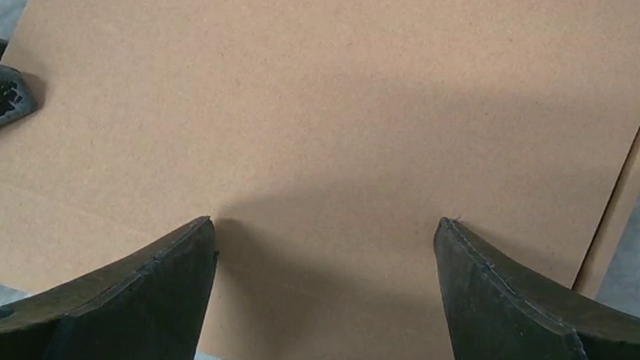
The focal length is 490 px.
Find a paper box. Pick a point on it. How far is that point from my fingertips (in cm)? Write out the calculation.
Where the fingertips would meet: at (324, 232), depth ≈ 14.9 cm
Paper box: at (325, 65), depth ≈ 15.1 cm
Ahead = object depth - fingertip depth = 15.1 - 14.9 = 0.2 cm
Right of the fingertips ≈ 0.0 cm
Down from the fingertips ≈ -5.1 cm
Distance = √(ahead² + right² + down²) = √(0.2² + 0.0² + (-5.1)²) = 5.1 cm
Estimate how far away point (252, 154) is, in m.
0.153
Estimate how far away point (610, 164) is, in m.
0.141
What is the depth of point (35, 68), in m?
0.155
